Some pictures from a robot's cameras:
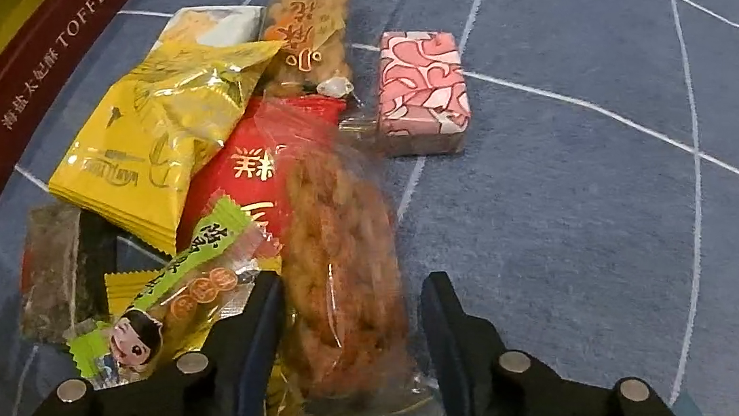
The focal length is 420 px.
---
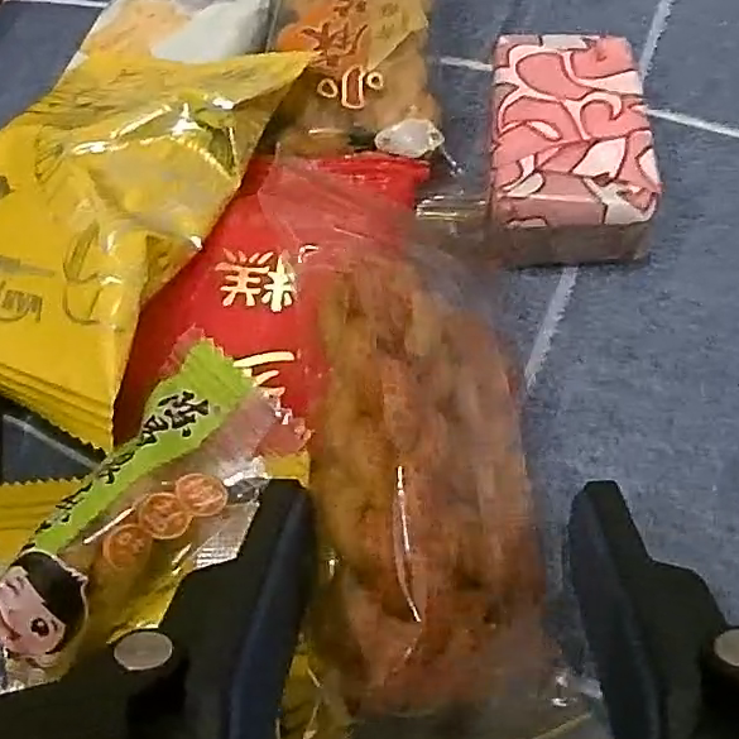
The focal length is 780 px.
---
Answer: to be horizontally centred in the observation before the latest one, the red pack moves right.
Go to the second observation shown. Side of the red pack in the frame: left.
